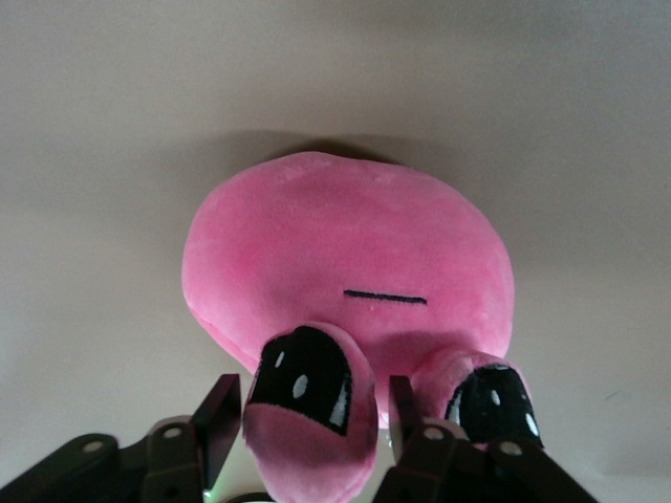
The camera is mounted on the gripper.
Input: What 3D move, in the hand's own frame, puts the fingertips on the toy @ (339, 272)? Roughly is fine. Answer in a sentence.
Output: You'd move 1 cm to the right, 5 cm up and 1 cm forward.
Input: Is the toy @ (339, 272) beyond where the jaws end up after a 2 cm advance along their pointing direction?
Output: no
